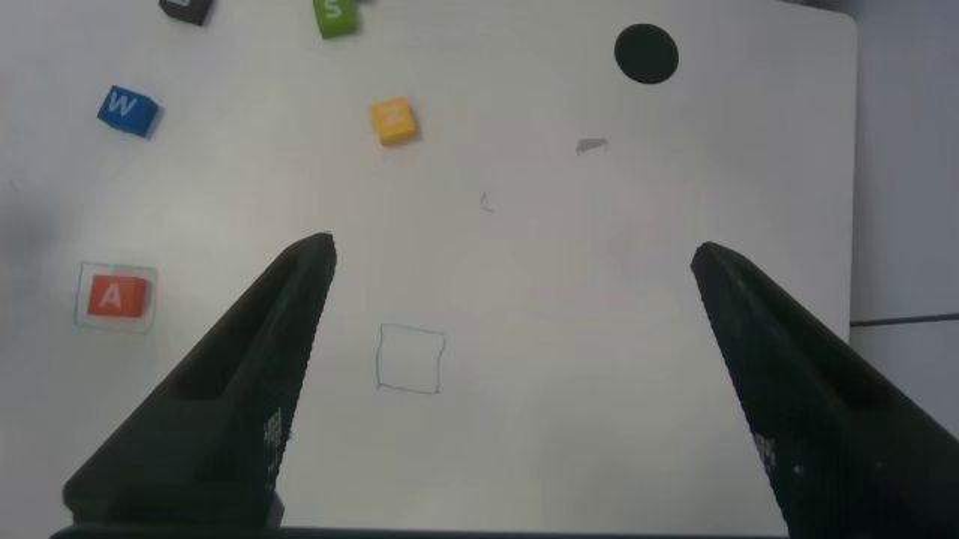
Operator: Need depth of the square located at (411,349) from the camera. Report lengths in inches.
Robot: 14.9in.
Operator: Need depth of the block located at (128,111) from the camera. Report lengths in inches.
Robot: 14.6in.
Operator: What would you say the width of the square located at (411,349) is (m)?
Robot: 0.050m.
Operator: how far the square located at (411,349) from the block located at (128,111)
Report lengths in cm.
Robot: 28.6cm.
